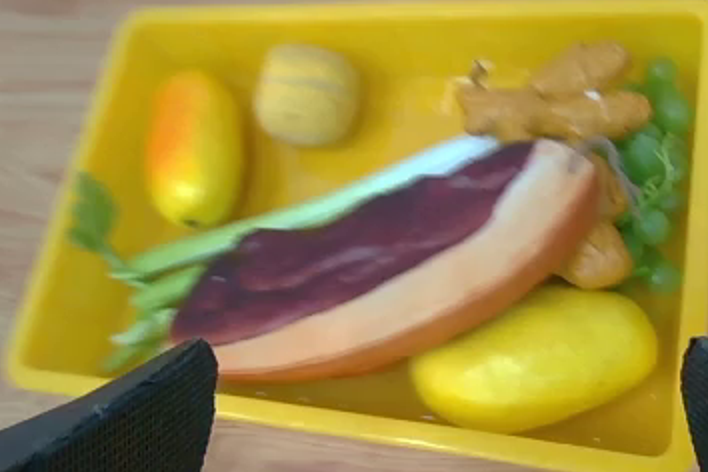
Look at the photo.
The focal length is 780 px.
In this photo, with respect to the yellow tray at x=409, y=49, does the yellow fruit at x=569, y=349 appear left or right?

Right.

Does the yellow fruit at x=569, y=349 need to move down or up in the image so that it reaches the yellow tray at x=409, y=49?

Up.

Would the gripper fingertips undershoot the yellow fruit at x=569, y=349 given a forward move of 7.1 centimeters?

Yes.

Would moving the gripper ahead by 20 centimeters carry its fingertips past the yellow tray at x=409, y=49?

No.

